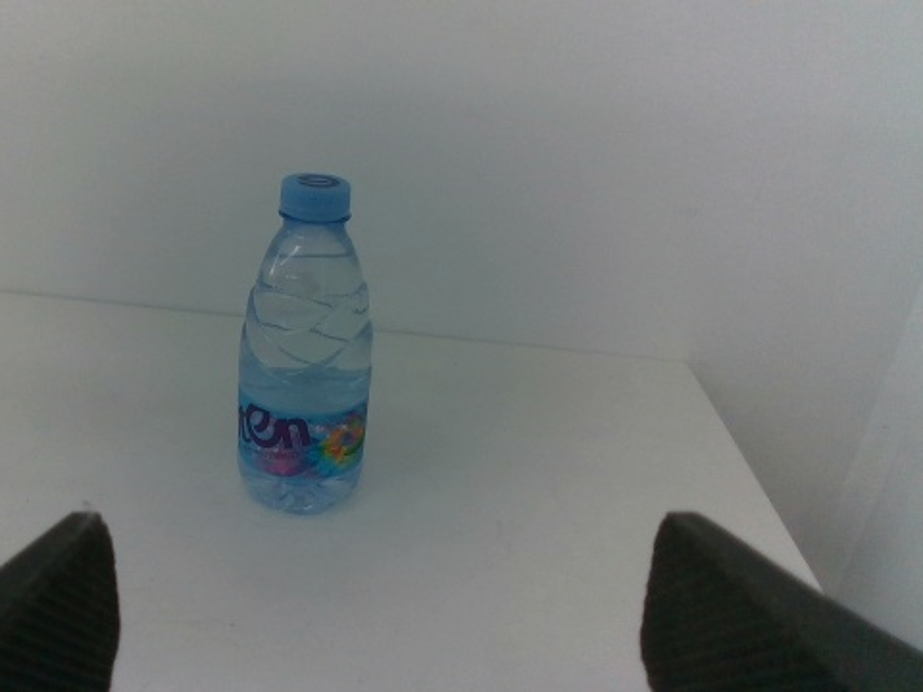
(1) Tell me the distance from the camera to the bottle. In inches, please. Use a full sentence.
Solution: The estimated depth of the bottle from the camera is 15.8 inches.
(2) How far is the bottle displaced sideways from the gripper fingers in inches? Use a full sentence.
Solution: The lateral shift required before the jaws line up with the bottle is 0.9 inches left.
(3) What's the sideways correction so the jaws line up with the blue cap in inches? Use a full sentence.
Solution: Taken left-right from the claw, the blue cap is located 0.7 inches left.
